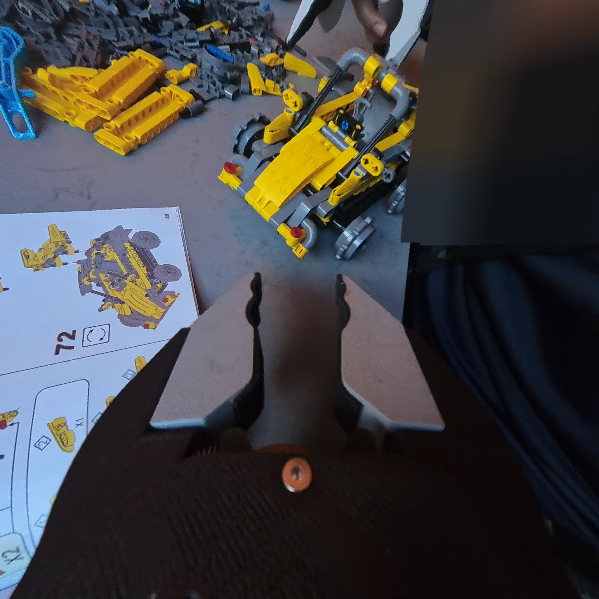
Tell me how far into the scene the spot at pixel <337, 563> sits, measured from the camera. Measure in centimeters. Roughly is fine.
4
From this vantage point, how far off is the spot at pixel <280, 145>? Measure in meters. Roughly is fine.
0.18
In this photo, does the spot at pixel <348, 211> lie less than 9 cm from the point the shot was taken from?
no
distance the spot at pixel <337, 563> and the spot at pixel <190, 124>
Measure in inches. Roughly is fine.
11
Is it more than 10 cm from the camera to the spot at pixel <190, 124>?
yes
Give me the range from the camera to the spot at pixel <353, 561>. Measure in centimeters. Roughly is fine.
4
